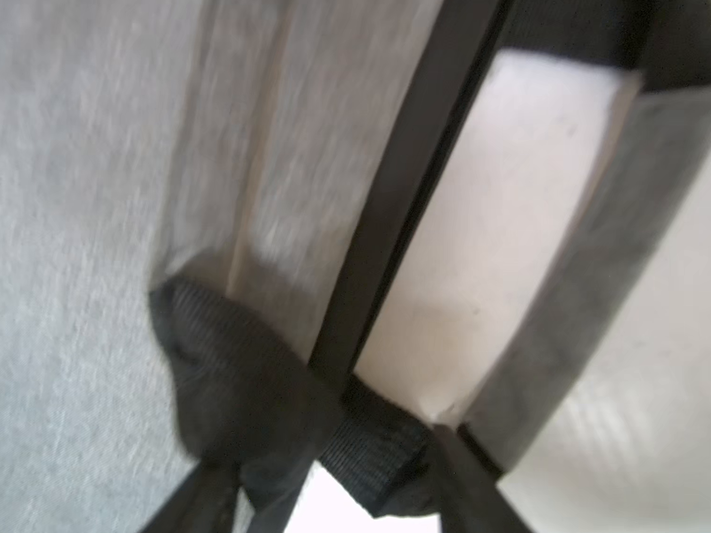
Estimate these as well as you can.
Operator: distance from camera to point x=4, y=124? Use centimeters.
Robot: Approx. 9.8 cm
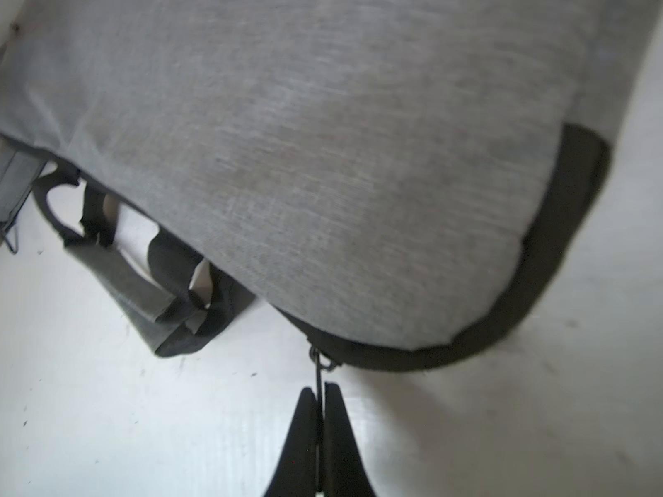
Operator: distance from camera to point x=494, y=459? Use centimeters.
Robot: Approx. 9.9 cm
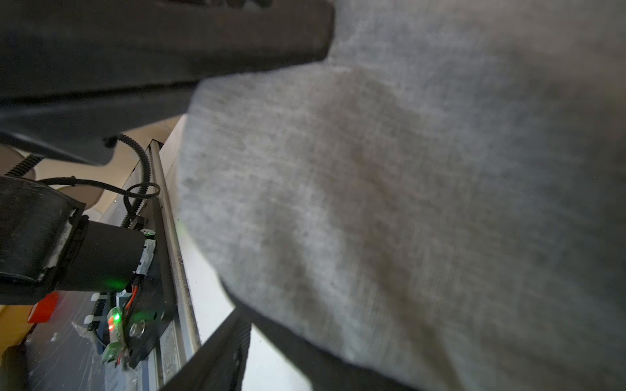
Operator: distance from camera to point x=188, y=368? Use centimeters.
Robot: Approx. 6.3 cm
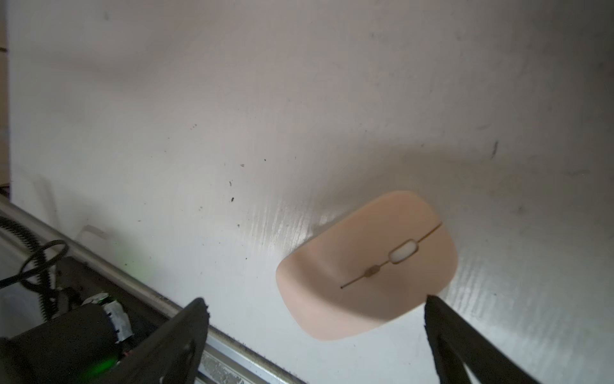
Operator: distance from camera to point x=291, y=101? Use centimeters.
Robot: Approx. 15.1 cm
